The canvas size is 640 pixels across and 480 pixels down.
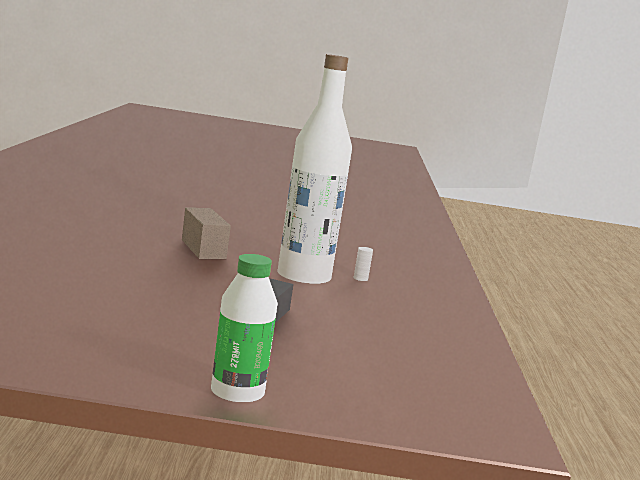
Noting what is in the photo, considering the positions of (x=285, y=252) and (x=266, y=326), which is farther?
(x=285, y=252)

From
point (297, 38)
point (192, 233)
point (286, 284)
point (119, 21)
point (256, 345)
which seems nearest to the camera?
point (256, 345)

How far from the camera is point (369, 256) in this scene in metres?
1.148

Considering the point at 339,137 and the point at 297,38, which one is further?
the point at 297,38

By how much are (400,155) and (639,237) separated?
3442 millimetres

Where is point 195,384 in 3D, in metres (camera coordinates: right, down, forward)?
(-0.117, 0.136, 0.774)

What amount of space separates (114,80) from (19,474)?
9.177 ft

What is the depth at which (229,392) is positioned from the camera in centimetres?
75.1

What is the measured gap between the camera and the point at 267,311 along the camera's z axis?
0.737 meters

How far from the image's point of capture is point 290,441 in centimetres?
71.8

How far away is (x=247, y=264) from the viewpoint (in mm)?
730

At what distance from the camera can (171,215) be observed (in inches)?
52.79

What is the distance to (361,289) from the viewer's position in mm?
1119

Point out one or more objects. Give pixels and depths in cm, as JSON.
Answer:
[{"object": "box", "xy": [206, 233], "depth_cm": 113.3}, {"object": "bottle", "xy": [317, 184], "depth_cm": 107.4}]

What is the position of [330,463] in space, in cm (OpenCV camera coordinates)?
(0.9, 19.7, 72.2)

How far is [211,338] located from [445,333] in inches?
11.65

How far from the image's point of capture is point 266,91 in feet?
15.693

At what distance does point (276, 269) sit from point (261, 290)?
0.413 meters
